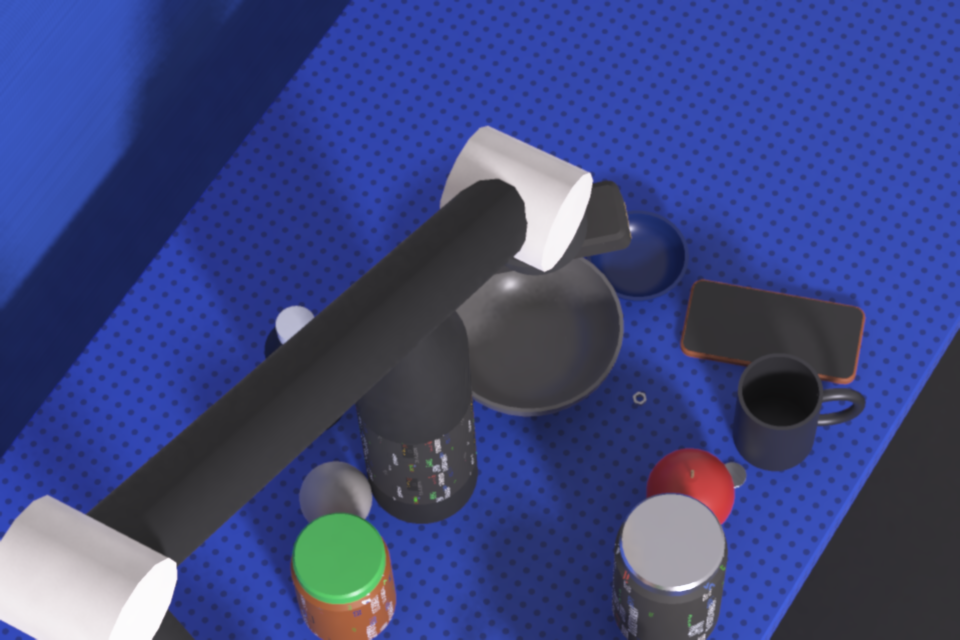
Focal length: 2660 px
[request] Estimate depth: the phone near (772, 328).
[reply] 2.16 m
[request] depth of the mug near (784, 411)
[reply] 2.13 m
[request] distance from camera to the surface at (591, 439)?
[reply] 2.13 m
[request] Quick one: depth of the jar near (669, 570)?
[reply] 1.93 m
[request] What is the distance between the camera and the surface at (618, 535)?
[reply] 1.96 m
